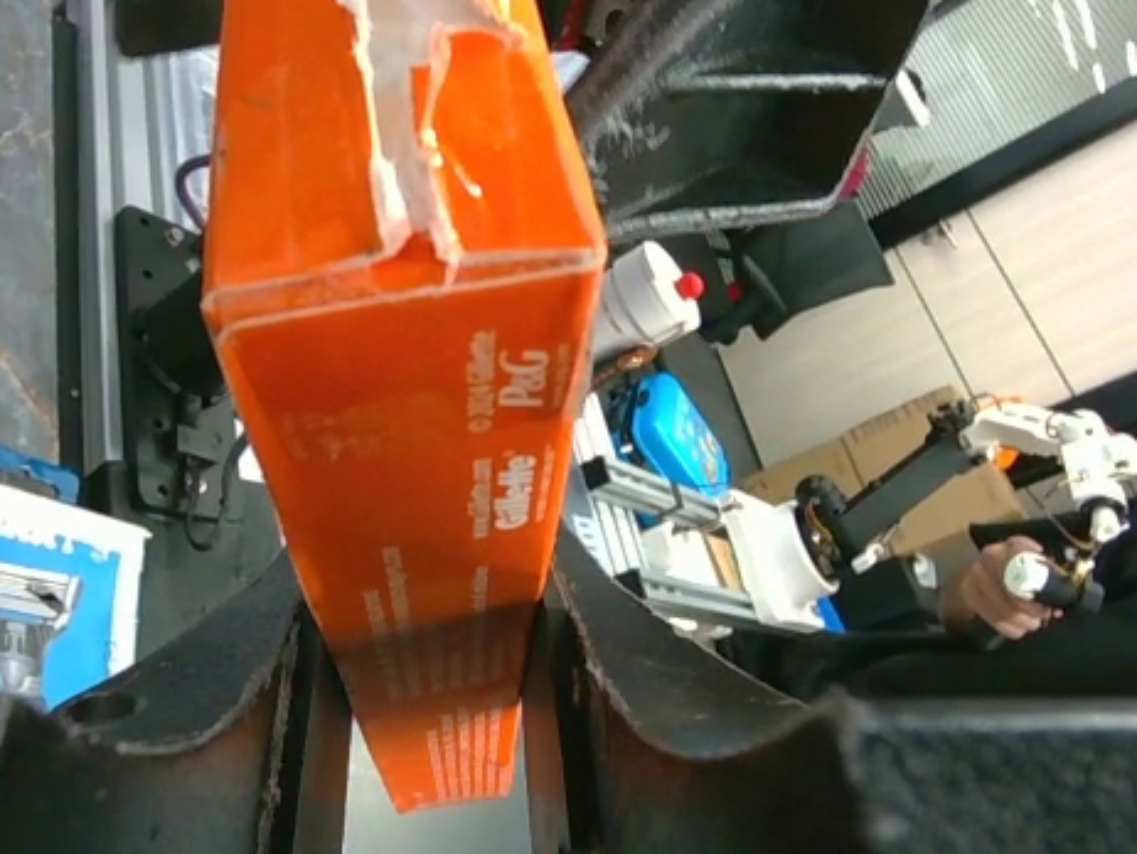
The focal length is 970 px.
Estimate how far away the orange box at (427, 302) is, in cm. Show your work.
Physical size ~ 2.4 cm
Edges: (205, 302), (594, 302)
Size in the image = 594 - 205 = 389 px
Depth = focal length * physical size / size in the image = 970 * 2.4 / 389 = 6.0 cm
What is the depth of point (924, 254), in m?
3.902
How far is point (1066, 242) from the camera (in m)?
3.591
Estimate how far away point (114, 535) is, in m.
0.439
